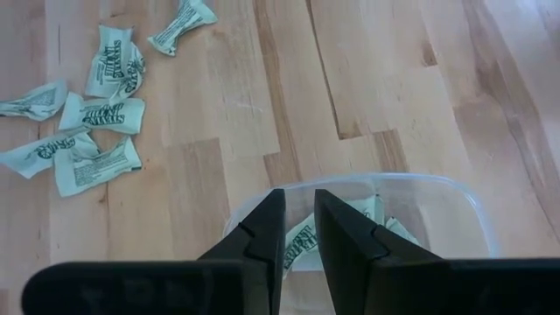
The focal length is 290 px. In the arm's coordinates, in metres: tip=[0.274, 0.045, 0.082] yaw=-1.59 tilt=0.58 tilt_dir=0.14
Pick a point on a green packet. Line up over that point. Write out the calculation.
Green packet: at (28, 160)
Going straight down, the gripper lands at: (306, 210)
Gap right in the picture ≈ -0.194 m
Gap up in the picture ≈ 0.033 m
Picture right, in the arm's axes = (cos(yaw), sin(yaw)) = (cos(-1.59), sin(-1.59)) = (-0.019, -1.000)
Picture up, in the arm's axes = (-sin(yaw), cos(yaw)) = (1.000, -0.019)
Move = gap right × picture right + gap up × picture up = -0.194 × (-0.019, -1.000) + 0.033 × (1.000, -0.019) = (0.037, 0.193) m
Target = tip + move = (0.274, 0.045) + (0.037, 0.193) = (0.311, 0.238) m
Length of the move = √(0.037² + 0.193²) = 0.197 m
Lined up before moving (within 0.02 m)? 0.197 ≥ 0.02, so no
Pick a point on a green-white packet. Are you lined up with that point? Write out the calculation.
Green-white packet: at (96, 115)
Going straight down, the gripper lands at: (306, 210)
Gap right in the picture ≈ -0.159 m
Gap up in the picture ≈ 0.071 m
Picture right, in the arm's axes = (cos(yaw), sin(yaw)) = (cos(-1.59), sin(-1.59)) = (-0.019, -1.000)
Picture up, in the arm's axes = (-sin(yaw), cos(yaw)) = (1.000, -0.019)
Move = gap right × picture right + gap up × picture up = -0.159 × (-0.019, -1.000) + 0.071 × (1.000, -0.019) = (0.074, 0.158) m
Target = tip + move = (0.274, 0.045) + (0.074, 0.158) = (0.348, 0.203) m
Length of the move = √(0.074² + 0.158²) = 0.174 m
Lined up (within 0.02 m)? 0.174 ≥ 0.02, so no
